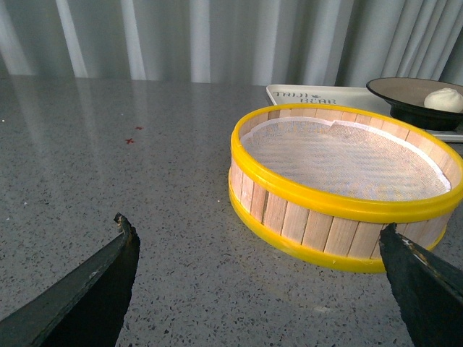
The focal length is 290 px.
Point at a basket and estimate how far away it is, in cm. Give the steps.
Position in the image: (328, 229)
Edges: (230, 168), (454, 208)
Size in the image = √((454 - 230)² + (208 - 168)²) = 228 px
Physical size ≈ 18.6 cm
Depth = focal length × physical size / size in the image = 290 × 18.6 / 228 = 23.7 cm
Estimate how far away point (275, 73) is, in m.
0.70
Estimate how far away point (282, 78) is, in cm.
71.6
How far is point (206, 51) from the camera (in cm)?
66.7
